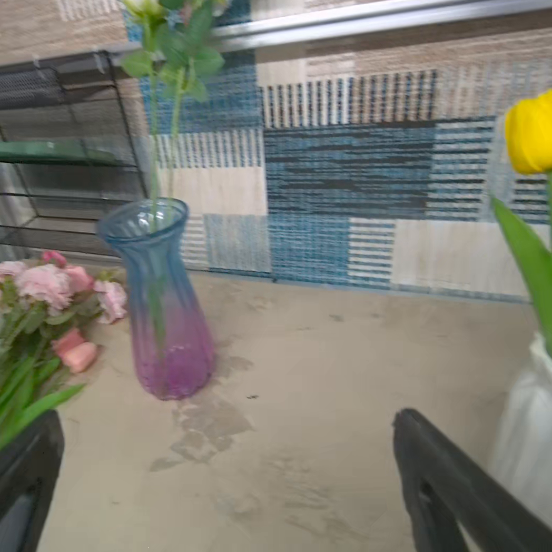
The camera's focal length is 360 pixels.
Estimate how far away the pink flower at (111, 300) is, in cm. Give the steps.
Actual size ~ 6.2 cm
Edges: (109, 282), (114, 320)
Size in pixels = sqrt((114 - 109)**2 + (320 - 282)**2) = 38 px
Distance from the camera = focal length * actual size / size in pixels = 360 * 6.2 / 38 = 58.7 cm
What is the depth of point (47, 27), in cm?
63.5
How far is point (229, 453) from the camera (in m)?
0.39
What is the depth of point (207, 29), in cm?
40.2
